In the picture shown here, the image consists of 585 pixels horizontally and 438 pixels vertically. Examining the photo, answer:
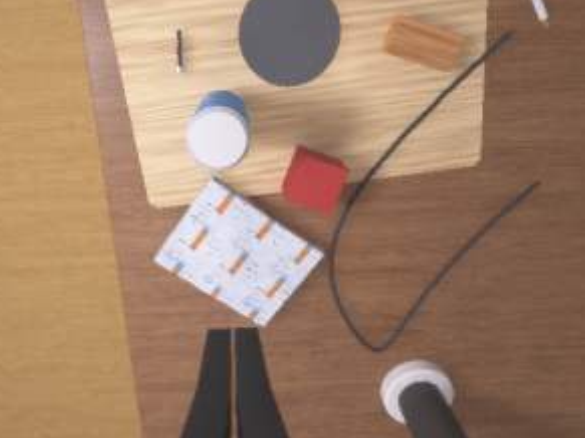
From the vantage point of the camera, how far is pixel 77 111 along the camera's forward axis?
3.668ft

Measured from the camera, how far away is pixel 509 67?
20.53 inches

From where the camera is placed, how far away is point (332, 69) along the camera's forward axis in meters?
0.498

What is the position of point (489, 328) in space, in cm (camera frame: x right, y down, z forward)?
(24.9, 14.0, 64.0)

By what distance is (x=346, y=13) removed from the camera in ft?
1.576

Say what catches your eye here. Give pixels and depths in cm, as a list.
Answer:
- box [238, 252]: 53.7 cm
- can [220, 131]: 37.4 cm
- block [314, 179]: 48.6 cm
- coaster [290, 31]: 47.6 cm

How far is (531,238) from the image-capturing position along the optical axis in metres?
0.598

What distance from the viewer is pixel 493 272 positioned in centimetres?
61.0

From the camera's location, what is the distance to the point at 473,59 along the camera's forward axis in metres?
0.513

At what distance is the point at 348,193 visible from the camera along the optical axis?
1.808 feet

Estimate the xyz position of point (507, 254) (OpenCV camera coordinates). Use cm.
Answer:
(25.6, 4.2, 60.3)
